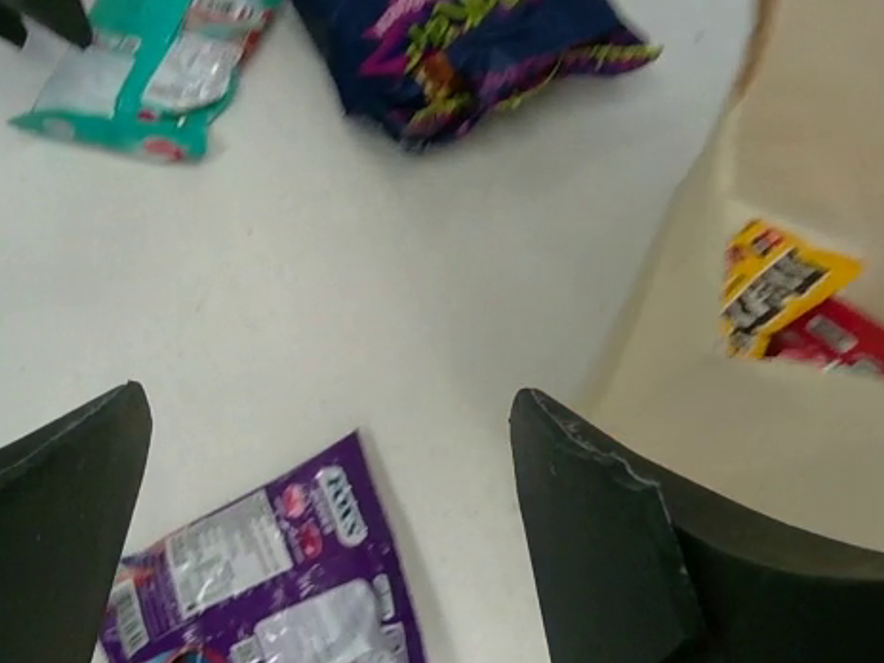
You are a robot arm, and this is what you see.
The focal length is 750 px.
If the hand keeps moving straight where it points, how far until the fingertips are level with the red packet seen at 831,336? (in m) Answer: 0.167 metres
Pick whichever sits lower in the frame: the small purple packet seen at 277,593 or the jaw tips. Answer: The small purple packet seen at 277,593
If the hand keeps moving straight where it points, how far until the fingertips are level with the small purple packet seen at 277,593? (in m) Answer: 0.050 metres
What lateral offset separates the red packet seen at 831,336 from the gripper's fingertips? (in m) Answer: Right by 0.259 metres
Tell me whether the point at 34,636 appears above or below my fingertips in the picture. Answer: Below
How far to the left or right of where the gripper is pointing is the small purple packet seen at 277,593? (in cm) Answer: Left by 3.6 centimetres
